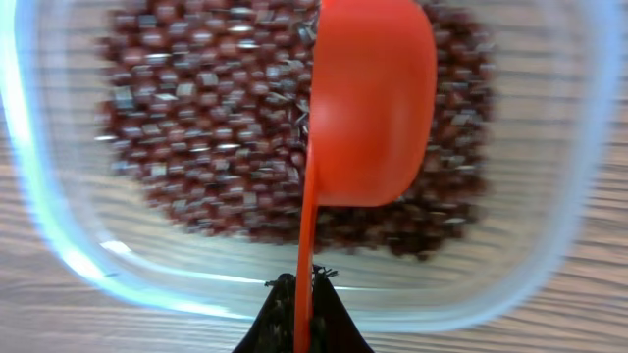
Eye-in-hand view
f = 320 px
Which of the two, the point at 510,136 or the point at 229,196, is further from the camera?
the point at 510,136
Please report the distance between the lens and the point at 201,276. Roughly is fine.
18cm
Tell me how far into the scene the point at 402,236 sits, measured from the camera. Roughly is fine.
12cm
